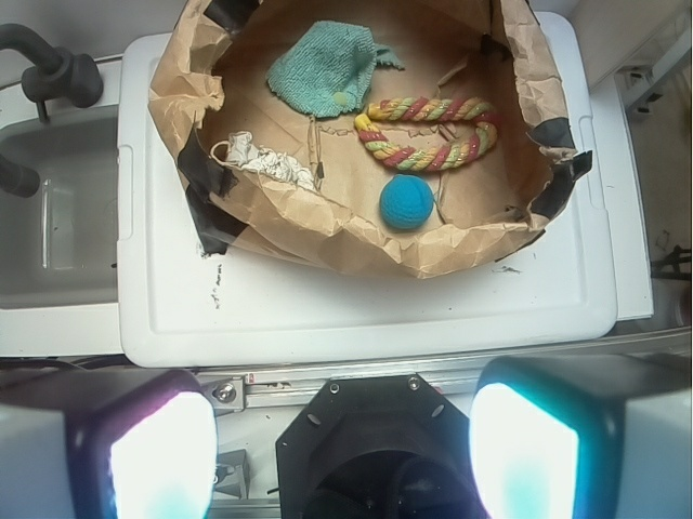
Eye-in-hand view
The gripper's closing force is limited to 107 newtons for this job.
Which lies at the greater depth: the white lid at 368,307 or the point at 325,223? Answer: the white lid
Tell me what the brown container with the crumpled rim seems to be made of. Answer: Brown paper, with black tape
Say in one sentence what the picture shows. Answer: The picture shows a view from above of a few small items inside an open brown paper container on a white surface, next to a grey sink.
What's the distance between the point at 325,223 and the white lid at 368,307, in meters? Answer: 0.118 m
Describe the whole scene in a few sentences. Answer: An open brown paper container with torn edges and black tape sits on a white plastic surface, holding a teal cloth, a multicolored rope loop, a blue ball and a crumpled whitish item. A grey sink with a dark faucet is on the left. Parts of the gripper, with bright glowing areas, show along the bottom edge.
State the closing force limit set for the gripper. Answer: The gripper's closing force is limited to 107 newtons.
